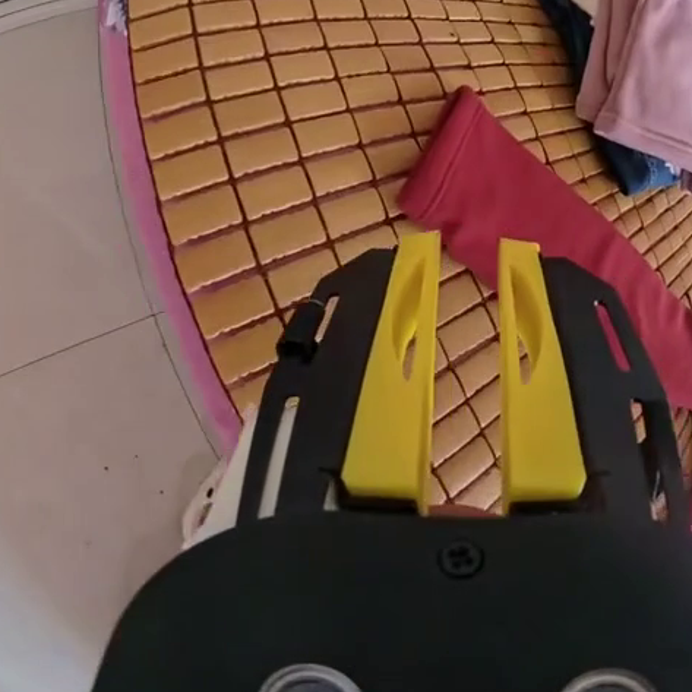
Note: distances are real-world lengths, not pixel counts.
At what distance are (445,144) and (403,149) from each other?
26mm

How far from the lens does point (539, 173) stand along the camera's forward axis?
235 mm

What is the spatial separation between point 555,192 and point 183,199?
0.230 metres

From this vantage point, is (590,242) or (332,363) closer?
(332,363)

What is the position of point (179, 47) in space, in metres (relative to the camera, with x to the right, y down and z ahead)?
(-0.100, -0.144, 0.176)

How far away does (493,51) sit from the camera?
24.0 centimetres

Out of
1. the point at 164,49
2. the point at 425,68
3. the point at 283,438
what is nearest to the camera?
the point at 283,438

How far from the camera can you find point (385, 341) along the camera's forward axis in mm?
89

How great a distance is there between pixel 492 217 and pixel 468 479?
0.511ft

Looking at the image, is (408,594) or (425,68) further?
(425,68)

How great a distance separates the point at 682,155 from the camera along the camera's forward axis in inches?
9.06

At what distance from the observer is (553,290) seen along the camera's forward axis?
0.089 metres

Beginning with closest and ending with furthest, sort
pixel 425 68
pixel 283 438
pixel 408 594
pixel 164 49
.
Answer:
1. pixel 408 594
2. pixel 283 438
3. pixel 164 49
4. pixel 425 68

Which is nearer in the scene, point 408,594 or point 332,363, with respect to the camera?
point 408,594

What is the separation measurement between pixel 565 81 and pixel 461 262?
214mm

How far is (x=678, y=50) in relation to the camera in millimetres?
191

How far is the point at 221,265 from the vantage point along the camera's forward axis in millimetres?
191

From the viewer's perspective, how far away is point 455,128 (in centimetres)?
21.6

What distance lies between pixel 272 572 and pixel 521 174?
25.7cm

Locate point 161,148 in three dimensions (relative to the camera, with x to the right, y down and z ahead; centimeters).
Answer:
(-9.4, -8.6, 17.9)

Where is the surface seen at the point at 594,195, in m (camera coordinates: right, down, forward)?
(0.197, -0.116, 0.273)

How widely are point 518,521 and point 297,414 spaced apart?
0.044m

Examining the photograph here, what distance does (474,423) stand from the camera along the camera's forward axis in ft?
0.751
